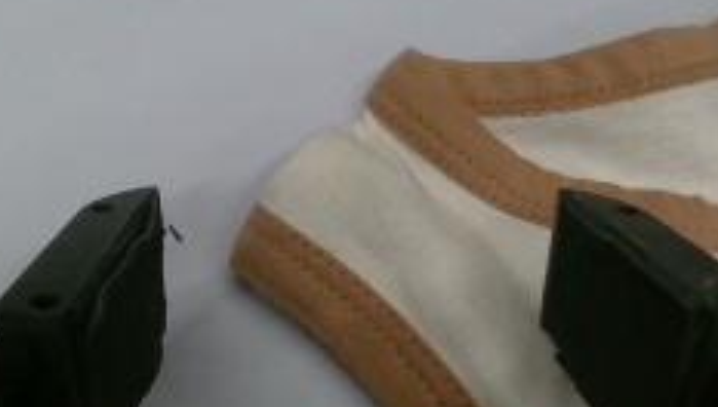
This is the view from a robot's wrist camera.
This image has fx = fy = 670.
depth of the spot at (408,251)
About 4.6 inches.
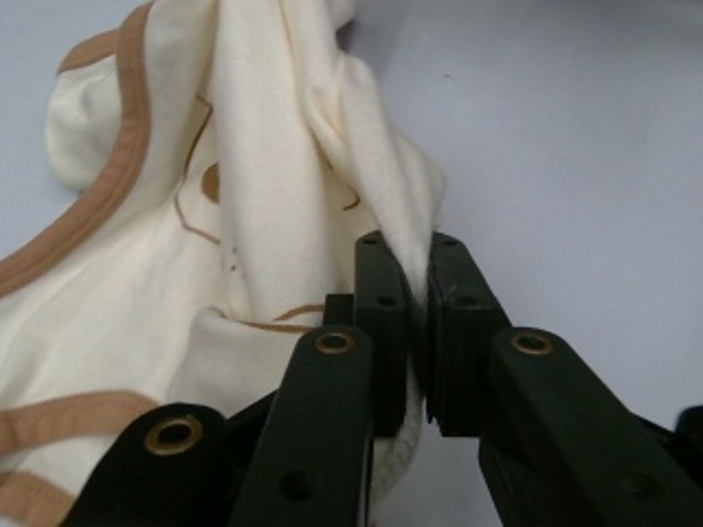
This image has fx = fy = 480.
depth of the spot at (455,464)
About 5.0 inches.
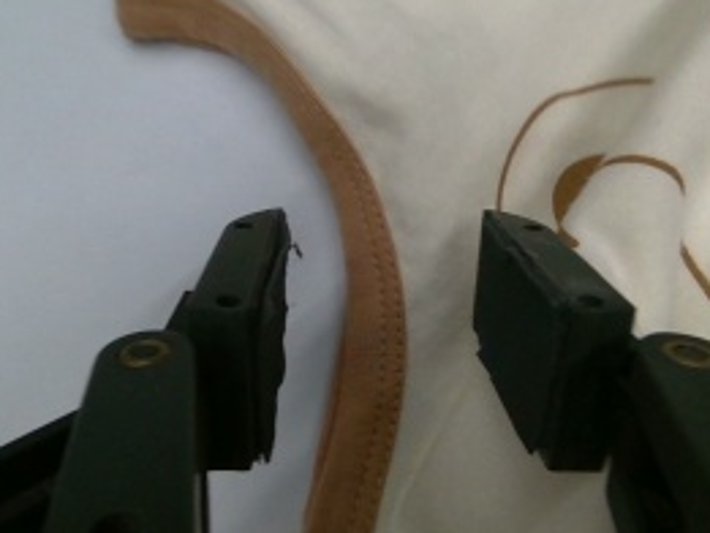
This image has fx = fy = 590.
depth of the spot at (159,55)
About 5.6 inches.
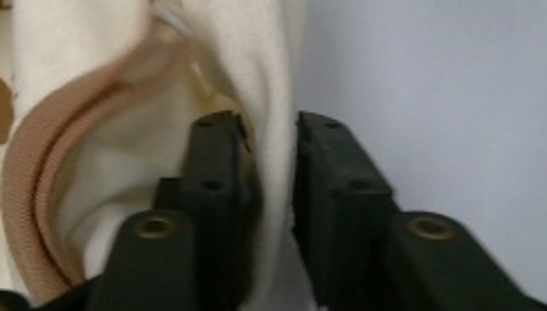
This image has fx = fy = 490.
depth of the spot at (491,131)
About 5.0 inches.
